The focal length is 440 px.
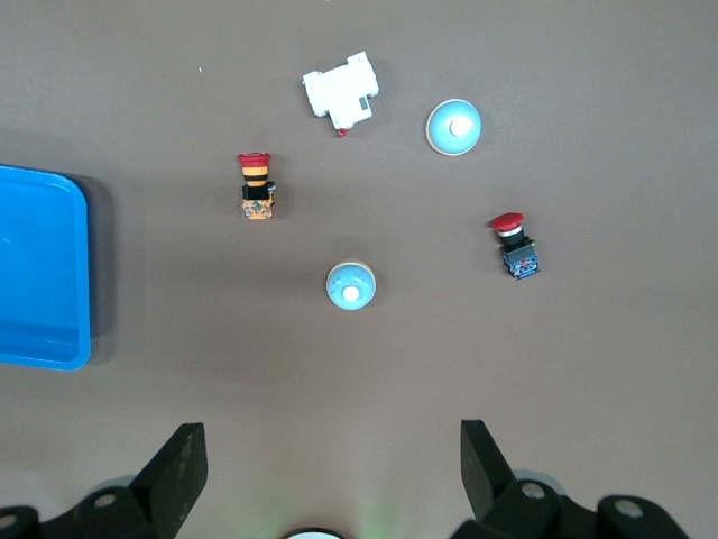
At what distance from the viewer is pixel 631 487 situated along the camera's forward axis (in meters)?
0.653

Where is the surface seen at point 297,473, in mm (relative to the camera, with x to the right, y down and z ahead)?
(-97, 308, 658)

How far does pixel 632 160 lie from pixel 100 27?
0.645 meters

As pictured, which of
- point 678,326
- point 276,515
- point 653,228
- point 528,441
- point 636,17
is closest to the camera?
point 636,17

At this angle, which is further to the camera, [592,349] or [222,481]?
[222,481]

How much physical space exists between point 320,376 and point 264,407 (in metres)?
0.097

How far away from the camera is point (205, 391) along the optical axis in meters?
0.622

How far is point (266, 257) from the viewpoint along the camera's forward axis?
566mm

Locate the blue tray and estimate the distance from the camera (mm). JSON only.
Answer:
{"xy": [39, 268], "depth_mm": 574}

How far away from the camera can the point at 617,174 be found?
527mm

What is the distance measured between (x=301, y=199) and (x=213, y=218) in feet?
0.379

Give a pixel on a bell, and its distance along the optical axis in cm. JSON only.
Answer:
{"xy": [454, 129], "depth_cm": 47.9}

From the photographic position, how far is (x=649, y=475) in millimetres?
647

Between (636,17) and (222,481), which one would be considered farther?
(222,481)

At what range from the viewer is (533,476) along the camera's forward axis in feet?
2.137

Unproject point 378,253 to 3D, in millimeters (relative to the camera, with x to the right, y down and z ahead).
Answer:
(22, -23, 562)

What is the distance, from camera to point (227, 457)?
0.653 meters

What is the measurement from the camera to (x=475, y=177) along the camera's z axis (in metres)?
0.532

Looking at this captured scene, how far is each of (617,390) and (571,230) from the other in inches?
9.72
